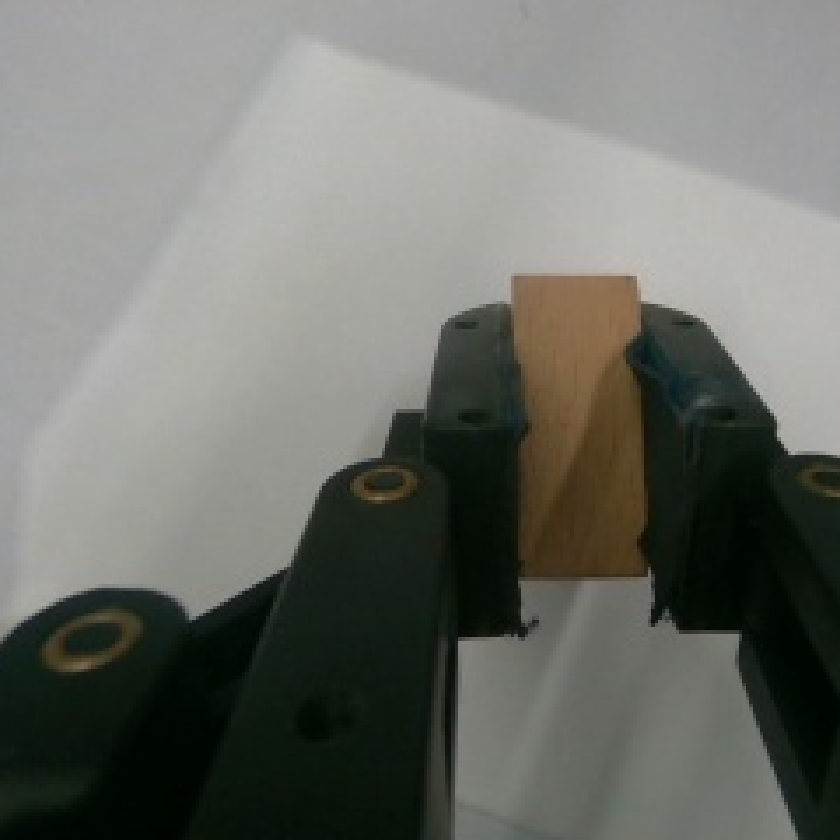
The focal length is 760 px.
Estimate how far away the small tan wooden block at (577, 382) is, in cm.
9.9
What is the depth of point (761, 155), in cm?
13.5
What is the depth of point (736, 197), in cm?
13.4
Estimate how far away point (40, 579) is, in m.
0.117
